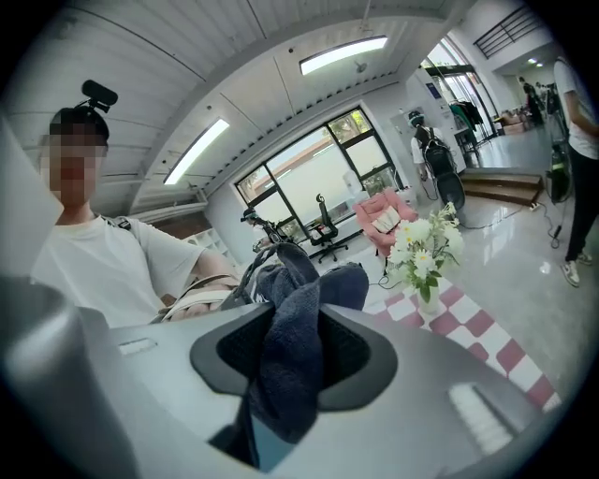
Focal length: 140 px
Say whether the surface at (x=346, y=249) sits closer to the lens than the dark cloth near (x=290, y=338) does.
No.
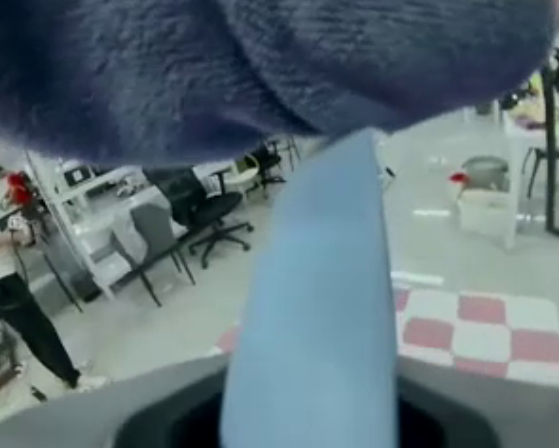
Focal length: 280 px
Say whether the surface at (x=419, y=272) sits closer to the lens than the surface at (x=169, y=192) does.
Yes.
